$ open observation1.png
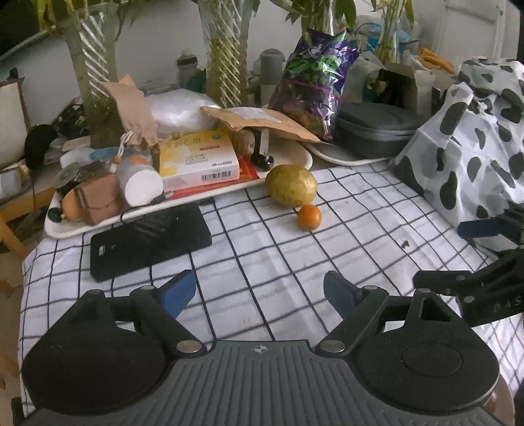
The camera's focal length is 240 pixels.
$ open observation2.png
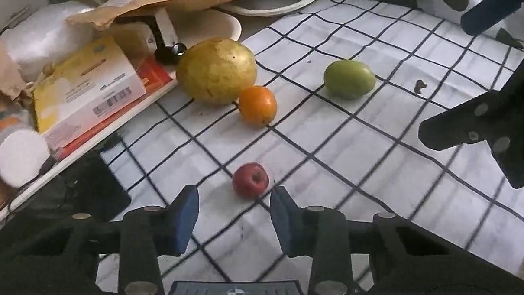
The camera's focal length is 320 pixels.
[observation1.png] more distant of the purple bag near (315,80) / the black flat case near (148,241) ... purple bag
